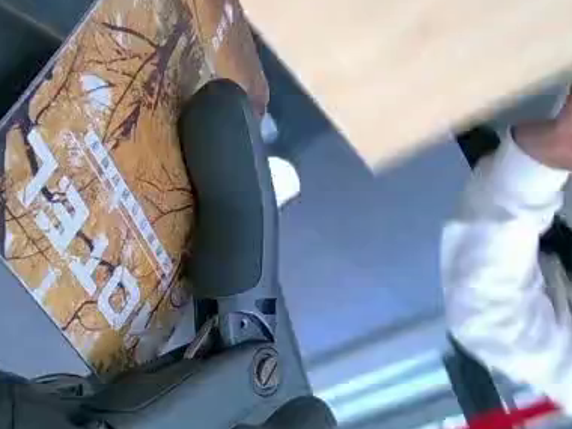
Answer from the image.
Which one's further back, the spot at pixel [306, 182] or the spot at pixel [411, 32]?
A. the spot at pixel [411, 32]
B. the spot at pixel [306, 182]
B.
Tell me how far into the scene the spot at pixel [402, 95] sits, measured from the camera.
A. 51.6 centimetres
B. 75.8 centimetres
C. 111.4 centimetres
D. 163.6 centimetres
A.
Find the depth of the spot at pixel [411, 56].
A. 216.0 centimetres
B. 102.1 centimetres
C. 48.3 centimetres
C.
